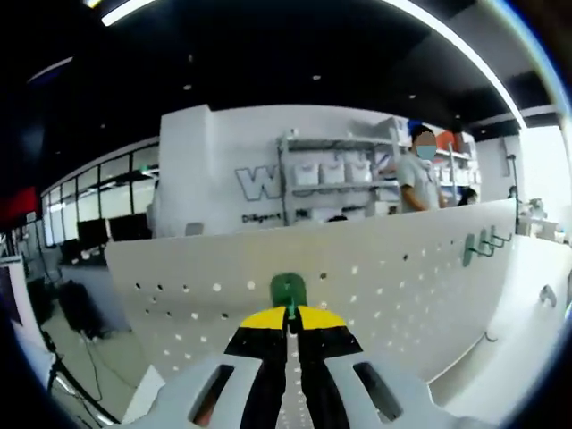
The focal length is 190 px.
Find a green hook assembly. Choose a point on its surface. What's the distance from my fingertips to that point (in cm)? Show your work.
Where the fingertips would meet: pixel (284, 291), depth ≈ 12.4 cm
Green hook assembly: pixel (288, 290), depth ≈ 12.4 cm
Ahead = object depth - fingertip depth = 12.4 - 12.4 = 0.0 cm
Right of the fingertips ≈ 0.2 cm
Down from the fingertips ≈ -0.1 cm
Total distance = √(ahead² + right² + down²) = √(0.0² + 0.2² + (-0.1)²) = 0.2 cm
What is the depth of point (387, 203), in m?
2.307
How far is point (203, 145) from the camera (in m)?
2.163
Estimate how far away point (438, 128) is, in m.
2.910
